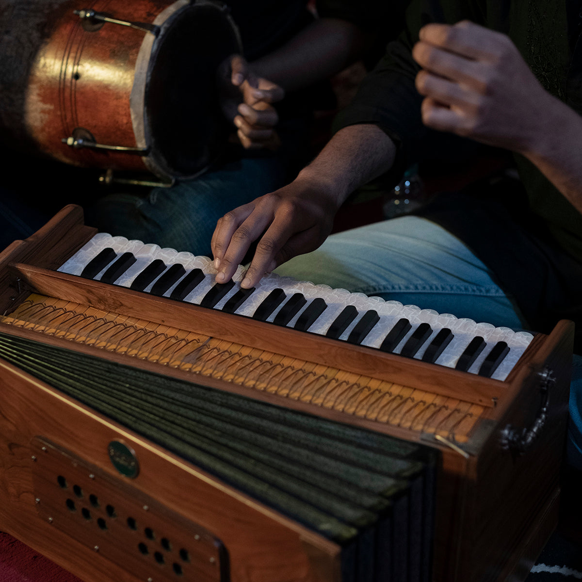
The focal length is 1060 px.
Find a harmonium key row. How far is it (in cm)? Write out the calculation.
Pixel: (306, 306)
Endpoints: (75, 253), (519, 355)
Size in the image = sqrt((519 - 75)^2 + (355 - 253)^2) = 456 px
True size ≈ 42.3 cm
Distance from the camera = focal length * true size / size in the image = 1060 * 42.3 / 456 = 98.3 cm
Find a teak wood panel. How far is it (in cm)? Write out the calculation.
Pixel: (262, 336)
Endpoints: (10, 266), (503, 392)
Size in the image = sqrt((503 - 10)^2 + (392 - 266)^2) = 509 px
True size ≈ 45.2 cm
Distance from the camera = focal length * true size / size in the image = 1060 * 45.2 / 509 = 94.1 cm
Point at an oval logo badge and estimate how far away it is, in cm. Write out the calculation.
Pixel: (123, 459)
Endpoints: (110, 442), (136, 476)
Size in the image = sqrt((136 - 110)^2 + (476 - 442)^2) = 43 px
True size ≈ 3.5 cm
Distance from the camera = focal length * true size / size in the image = 1060 * 3.5 / 43 = 86.3 cm
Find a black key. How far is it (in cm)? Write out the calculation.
Pixel: (98, 263)
Endpoints: (81, 276), (113, 250)
Size in the image = sqrt((113 - 81)^2 + (276 - 250)^2) = 41 px
True size ≈ 4.2 cm
Distance from the camera = focal length * true size / size in the image = 1060 * 4.2 / 41 = 108.6 cm
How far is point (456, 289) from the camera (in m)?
1.167
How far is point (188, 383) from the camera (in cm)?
89.4
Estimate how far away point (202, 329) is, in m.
0.975
